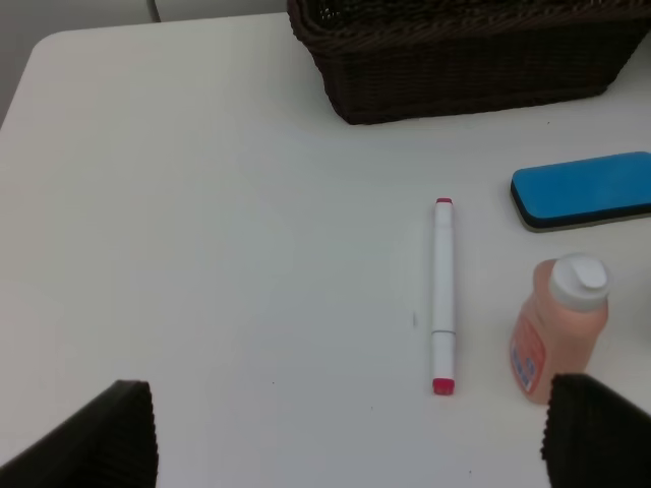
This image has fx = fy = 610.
Question: How far away is the white pink-tipped marker from the hand's fingertips, in cm?
Answer: 29.3 centimetres.

